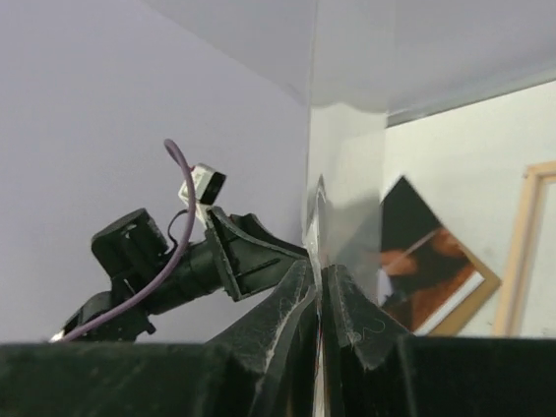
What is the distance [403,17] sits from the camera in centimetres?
62.1

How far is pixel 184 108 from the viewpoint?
88.5 centimetres

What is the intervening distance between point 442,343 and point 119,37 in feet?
3.008

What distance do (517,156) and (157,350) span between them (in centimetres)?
62.1

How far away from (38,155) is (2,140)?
0.055m

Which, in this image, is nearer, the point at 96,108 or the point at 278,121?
the point at 96,108

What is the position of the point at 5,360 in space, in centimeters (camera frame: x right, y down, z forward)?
(-2.1, 1.2, 3.5)

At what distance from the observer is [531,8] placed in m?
0.507

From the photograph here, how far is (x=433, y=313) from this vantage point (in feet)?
1.817

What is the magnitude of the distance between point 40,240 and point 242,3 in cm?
53.2

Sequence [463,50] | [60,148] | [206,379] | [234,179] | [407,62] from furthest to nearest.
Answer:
1. [234,179]
2. [60,148]
3. [407,62]
4. [463,50]
5. [206,379]

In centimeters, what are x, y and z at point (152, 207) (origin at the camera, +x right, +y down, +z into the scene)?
(-23.9, -0.2, 85.6)

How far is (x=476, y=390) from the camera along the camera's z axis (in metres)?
0.029

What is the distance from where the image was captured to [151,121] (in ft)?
2.811

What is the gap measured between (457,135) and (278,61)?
39.9 cm

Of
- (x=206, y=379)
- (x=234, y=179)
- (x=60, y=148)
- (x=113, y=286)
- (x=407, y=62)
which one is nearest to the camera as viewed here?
(x=206, y=379)

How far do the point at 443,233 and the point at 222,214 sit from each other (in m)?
0.332

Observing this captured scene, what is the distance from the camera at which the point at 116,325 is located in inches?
18.78

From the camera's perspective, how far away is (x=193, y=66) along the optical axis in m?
0.894

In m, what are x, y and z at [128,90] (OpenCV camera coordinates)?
(-0.278, -0.221, 0.840)

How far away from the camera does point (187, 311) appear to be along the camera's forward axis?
0.881m

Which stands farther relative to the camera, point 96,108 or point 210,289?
point 96,108

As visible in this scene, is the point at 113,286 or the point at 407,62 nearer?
the point at 113,286
